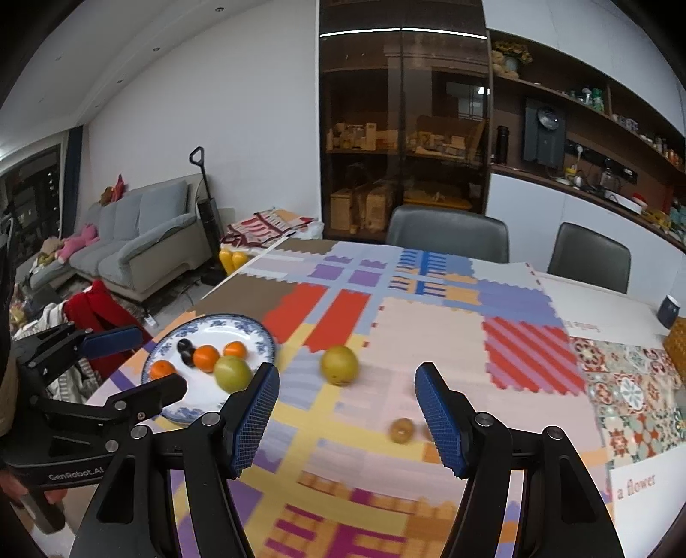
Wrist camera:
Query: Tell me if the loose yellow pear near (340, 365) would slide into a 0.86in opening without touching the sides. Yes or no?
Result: no
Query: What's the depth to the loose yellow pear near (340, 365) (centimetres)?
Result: 30.1
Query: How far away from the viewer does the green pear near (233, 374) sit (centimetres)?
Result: 28.1
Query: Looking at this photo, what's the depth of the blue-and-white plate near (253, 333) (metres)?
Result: 0.390
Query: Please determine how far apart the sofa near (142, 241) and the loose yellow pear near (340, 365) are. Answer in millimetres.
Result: 1778
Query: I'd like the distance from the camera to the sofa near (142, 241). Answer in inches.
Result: 53.2
